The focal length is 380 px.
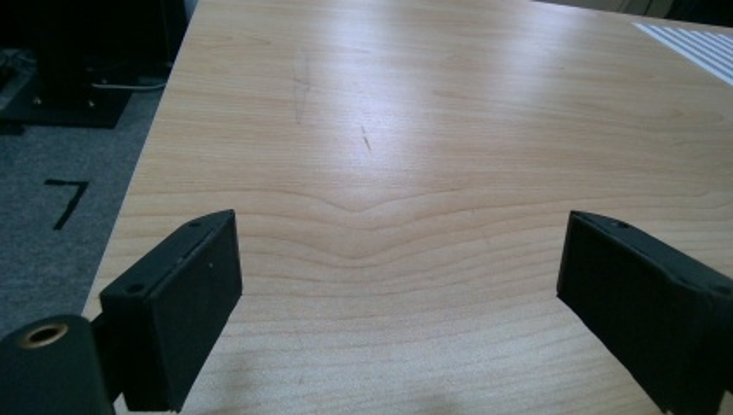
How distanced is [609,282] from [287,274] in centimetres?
10.0

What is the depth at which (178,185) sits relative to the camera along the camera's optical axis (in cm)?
15.8

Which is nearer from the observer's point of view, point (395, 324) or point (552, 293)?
point (395, 324)

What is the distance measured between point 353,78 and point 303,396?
196 mm

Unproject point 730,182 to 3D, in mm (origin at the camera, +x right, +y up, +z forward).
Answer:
(232, 16, 237)

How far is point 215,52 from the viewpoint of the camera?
239 millimetres

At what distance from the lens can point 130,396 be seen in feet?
0.21

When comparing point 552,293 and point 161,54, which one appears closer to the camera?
point 552,293

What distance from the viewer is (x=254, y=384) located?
0.364ft

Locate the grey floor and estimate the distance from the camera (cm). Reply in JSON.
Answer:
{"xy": [52, 260], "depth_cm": 78.6}

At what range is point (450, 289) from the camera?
14.5cm

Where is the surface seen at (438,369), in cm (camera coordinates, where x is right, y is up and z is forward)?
(2.4, -5.3, 12.3)

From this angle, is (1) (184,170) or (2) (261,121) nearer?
(1) (184,170)

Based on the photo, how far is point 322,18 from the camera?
0.31 metres

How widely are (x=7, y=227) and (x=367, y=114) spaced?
3.264 feet

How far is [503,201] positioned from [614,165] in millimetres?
96

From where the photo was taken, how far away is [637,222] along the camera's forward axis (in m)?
0.19

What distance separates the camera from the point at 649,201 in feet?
0.68
